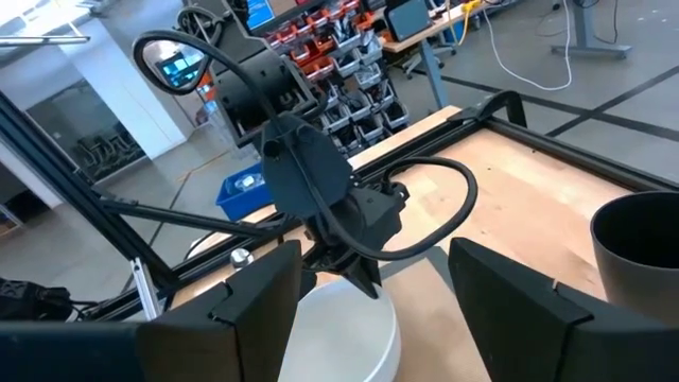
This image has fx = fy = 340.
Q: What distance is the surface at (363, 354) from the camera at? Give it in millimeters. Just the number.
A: 394
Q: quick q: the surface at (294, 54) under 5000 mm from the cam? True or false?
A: true
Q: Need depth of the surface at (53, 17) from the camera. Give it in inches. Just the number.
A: 158.7
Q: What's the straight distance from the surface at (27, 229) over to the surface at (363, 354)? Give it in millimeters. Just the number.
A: 7049
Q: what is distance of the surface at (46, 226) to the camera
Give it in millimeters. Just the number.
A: 5426
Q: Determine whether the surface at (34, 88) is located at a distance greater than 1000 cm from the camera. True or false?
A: false
